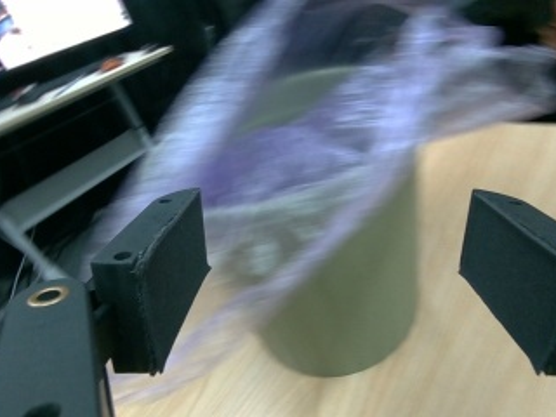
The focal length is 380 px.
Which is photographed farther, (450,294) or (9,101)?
(9,101)

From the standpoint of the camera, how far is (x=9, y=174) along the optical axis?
180.9 centimetres

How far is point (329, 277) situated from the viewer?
0.797 feet

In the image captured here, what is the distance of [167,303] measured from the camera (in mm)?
82

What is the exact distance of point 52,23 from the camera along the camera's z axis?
173.4 cm

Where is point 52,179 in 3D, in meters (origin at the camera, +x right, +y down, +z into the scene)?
(-1.077, -0.138, 1.882)

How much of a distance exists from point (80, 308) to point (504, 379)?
31.0 centimetres

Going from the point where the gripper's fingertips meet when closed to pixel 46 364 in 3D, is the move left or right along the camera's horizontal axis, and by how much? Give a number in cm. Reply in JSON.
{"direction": "left", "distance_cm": 4.9}

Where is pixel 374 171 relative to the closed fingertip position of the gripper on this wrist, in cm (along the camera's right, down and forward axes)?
(3.3, -2.7, 8.3)

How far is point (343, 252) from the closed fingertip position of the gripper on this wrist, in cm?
12.4

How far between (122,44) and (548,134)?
2042mm

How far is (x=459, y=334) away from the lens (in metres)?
0.311

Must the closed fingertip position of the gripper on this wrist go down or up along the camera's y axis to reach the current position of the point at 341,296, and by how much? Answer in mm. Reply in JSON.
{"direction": "down", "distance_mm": 53}

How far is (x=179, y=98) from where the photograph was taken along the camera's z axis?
2218mm

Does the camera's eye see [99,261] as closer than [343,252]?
Yes

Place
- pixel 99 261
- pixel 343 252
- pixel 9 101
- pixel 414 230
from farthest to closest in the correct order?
pixel 9 101
pixel 414 230
pixel 343 252
pixel 99 261

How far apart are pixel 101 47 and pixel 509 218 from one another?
2208 mm

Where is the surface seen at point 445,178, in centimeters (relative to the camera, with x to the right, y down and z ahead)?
(22.5, -4.1, 48.9)

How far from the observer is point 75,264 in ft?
6.066

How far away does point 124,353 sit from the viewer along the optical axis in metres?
0.076

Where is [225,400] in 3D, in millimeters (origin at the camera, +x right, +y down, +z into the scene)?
(-45, 167, 331)

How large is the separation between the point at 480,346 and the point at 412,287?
7.2cm

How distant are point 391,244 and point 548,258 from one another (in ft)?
0.602

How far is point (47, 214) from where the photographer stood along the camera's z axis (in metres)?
1.818

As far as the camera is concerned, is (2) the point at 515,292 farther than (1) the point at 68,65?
No

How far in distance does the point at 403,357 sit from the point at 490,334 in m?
0.075

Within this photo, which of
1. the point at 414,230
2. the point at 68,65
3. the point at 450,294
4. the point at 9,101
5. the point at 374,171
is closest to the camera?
the point at 374,171
